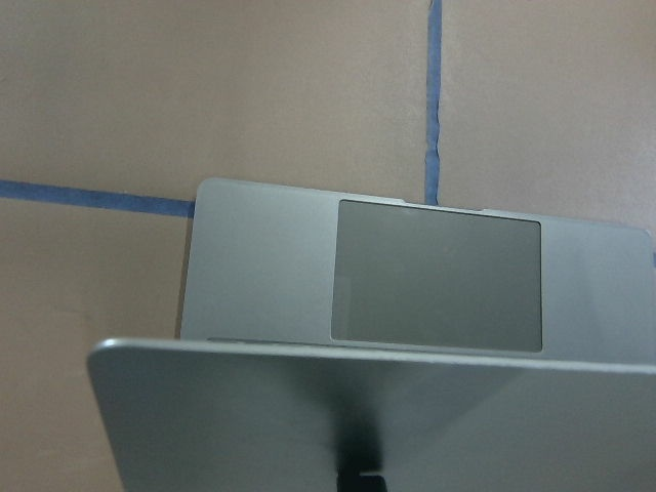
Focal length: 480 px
**What's the range from the camera to the spot at 66,238, in metres? Just the number.**
0.270

**Find the depth of the spot at 162,298. Measure in metres. Just the number.**
0.274

**So how far is the spot at 66,238 from the spot at 162,298, in metres? Just the number.**
0.064

